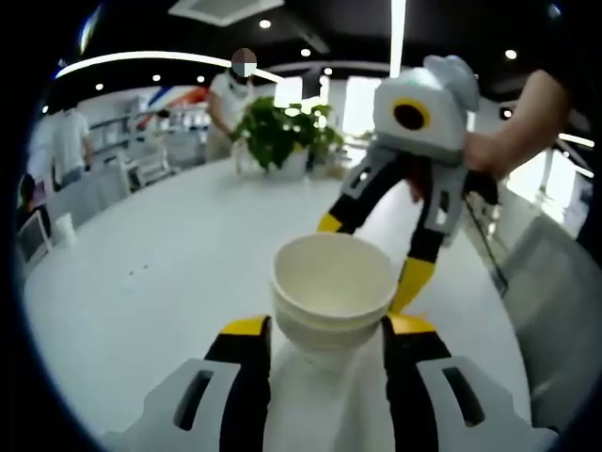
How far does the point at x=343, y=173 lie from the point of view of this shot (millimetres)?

726

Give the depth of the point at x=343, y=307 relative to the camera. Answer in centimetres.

13.5

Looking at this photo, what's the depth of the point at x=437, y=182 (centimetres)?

13.4

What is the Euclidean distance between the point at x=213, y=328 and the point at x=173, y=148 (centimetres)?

263.7

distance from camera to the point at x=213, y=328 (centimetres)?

17.5

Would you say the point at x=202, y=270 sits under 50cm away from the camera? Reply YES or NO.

YES

